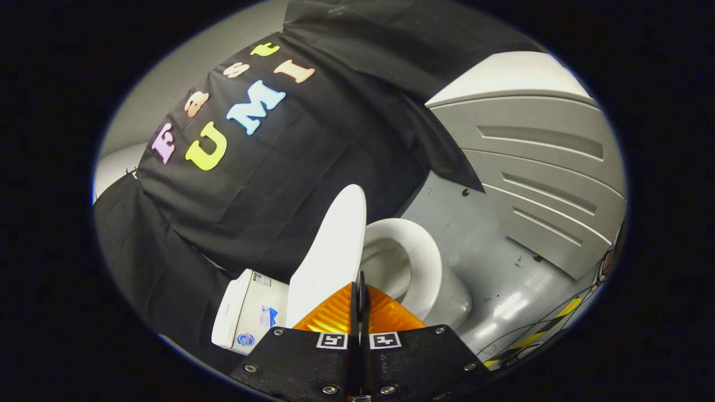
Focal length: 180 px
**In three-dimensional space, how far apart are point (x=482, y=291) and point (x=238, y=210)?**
1.299 meters.

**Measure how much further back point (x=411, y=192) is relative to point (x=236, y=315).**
0.957 meters.

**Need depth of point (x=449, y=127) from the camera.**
0.267 meters.

